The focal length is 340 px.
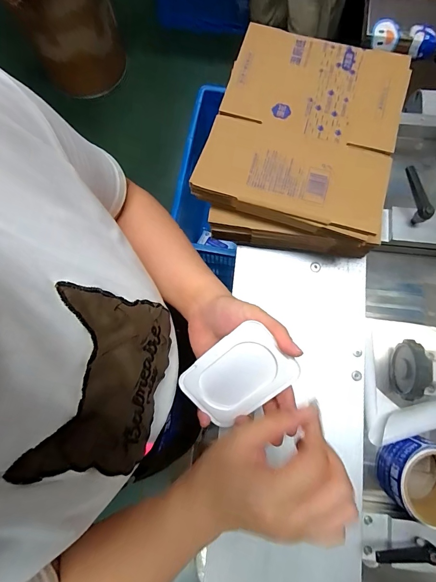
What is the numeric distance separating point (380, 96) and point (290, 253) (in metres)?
0.22

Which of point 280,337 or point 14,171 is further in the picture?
point 280,337

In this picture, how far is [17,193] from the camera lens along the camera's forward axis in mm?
219

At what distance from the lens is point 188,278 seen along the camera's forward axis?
363 mm

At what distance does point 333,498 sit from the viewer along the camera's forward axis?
0.700 ft

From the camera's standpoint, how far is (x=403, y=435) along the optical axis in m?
0.43

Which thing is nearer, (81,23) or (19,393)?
(19,393)

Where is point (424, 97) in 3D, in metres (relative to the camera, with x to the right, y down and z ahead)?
(0.364, -0.340, 0.592)

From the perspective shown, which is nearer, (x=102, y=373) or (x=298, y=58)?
(x=102, y=373)

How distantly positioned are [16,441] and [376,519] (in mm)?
415

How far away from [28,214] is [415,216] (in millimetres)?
470

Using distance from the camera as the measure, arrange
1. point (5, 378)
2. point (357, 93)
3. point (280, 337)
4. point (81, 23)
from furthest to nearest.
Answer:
point (81, 23) > point (357, 93) > point (280, 337) > point (5, 378)

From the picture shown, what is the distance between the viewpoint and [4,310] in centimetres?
20.5

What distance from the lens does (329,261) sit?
46.8cm

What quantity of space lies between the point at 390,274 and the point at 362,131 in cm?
22.0

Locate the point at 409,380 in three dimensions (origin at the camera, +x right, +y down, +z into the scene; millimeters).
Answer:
(247, 116, 434)

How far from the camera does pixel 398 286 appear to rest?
0.51 m

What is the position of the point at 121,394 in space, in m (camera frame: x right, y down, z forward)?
(-0.076, 0.082, 0.264)

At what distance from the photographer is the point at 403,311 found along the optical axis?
497 millimetres

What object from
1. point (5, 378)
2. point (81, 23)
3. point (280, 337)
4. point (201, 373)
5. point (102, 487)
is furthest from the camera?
point (81, 23)

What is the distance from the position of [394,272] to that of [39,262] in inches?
19.05

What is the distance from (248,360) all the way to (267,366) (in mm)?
19

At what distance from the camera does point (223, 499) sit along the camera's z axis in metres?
0.23
